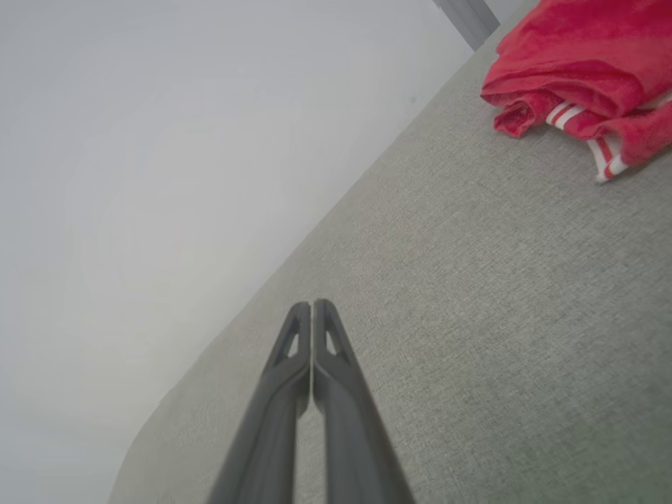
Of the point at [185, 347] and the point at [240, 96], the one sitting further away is the point at [185, 347].
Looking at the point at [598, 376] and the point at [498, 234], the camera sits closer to the point at [598, 376].
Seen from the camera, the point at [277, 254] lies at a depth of 58.2 centimetres.
